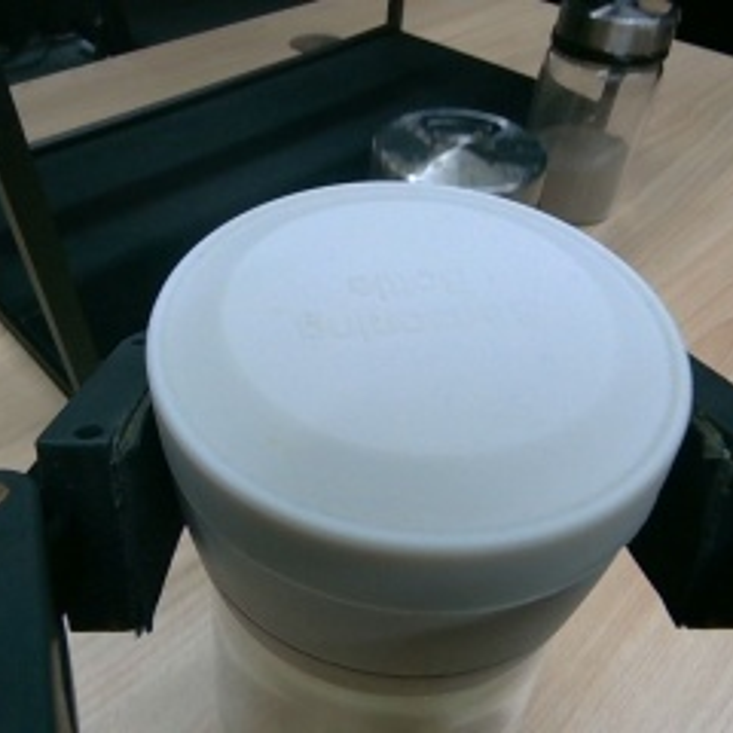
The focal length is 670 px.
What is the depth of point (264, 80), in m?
0.511
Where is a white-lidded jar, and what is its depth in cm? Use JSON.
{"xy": [416, 361], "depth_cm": 7.9}
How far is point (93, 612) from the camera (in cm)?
8.1
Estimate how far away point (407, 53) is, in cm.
56.2
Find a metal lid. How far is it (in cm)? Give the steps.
Pixel: (621, 32)
Edges: (554, 32), (673, 32)
Apparent size = 673 - 554 = 119 px
Actual size ≈ 5.9 cm
Distance from the camera = focal length * actual size / apparent size = 670 * 5.9 / 119 = 33.2 cm
